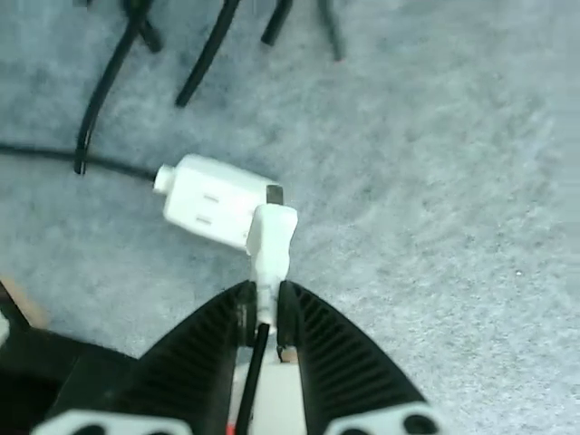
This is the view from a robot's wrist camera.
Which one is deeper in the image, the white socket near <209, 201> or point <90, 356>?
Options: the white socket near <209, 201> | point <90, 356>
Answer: point <90, 356>
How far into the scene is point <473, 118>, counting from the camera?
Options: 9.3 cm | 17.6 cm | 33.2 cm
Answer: 17.6 cm
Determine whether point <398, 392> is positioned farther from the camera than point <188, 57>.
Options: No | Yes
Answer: No
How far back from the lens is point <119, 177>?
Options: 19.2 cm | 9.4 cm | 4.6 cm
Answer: 19.2 cm
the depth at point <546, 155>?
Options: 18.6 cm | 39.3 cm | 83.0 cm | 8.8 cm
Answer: 18.6 cm
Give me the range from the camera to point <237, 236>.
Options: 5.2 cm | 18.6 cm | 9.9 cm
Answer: 18.6 cm
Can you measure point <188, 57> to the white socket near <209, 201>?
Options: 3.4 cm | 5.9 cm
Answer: 5.9 cm
